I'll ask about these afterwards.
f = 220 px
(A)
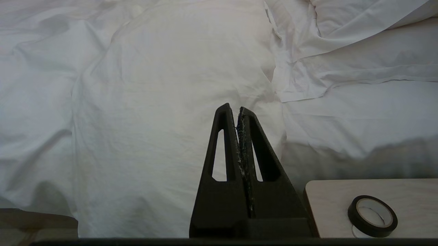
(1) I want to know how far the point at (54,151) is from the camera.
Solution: It's 13.5 inches away.
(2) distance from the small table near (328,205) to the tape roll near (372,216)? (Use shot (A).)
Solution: Just about 2.2 inches.
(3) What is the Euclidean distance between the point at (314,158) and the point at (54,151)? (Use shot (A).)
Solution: That's roughly 16.9 inches.
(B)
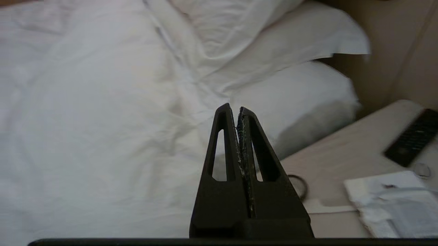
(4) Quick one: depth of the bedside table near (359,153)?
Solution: Roughly 17.7 inches from the viewpoint.
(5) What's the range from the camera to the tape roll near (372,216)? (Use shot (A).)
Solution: Roughly 12.4 inches from the viewpoint.
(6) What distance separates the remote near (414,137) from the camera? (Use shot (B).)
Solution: That's 17.6 inches.
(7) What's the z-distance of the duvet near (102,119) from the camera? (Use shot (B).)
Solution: Around 15.2 inches.
